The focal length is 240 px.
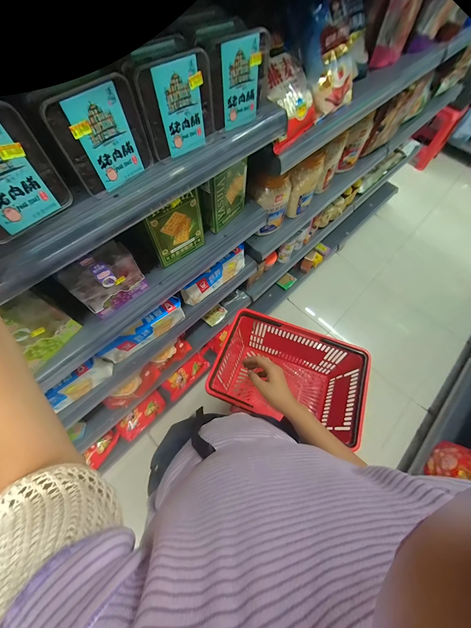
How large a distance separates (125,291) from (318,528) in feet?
1.569

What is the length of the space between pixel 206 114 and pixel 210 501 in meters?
0.506

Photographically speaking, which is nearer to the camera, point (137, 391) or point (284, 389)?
point (284, 389)

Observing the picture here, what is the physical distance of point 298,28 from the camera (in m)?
0.494

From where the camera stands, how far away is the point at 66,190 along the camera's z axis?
305mm

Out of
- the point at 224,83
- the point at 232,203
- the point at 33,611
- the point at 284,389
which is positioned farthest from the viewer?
the point at 232,203

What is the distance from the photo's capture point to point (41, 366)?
451 mm

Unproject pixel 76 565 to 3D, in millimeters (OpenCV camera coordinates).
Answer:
(-97, 155, 145)

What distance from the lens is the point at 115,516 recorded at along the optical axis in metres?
0.249

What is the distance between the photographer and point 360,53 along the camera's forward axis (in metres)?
0.608

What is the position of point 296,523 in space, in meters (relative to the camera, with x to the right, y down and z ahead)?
(0.050, 0.172, 0.193)

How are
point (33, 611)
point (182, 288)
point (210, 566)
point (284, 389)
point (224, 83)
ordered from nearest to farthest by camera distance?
point (33, 611) < point (210, 566) < point (224, 83) < point (284, 389) < point (182, 288)

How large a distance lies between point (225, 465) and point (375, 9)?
1107 mm

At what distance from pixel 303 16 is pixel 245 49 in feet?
0.974

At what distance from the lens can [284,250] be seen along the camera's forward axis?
3.618 ft

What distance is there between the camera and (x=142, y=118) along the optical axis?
31.5 cm

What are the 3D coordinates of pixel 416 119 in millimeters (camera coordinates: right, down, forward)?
(978, -1050, 1274)

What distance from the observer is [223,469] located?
277 mm

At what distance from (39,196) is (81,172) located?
5.8 centimetres

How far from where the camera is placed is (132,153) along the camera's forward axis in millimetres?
330

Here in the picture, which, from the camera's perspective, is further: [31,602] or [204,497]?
[204,497]

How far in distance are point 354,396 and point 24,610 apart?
2.558ft

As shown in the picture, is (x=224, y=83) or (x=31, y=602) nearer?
(x=31, y=602)
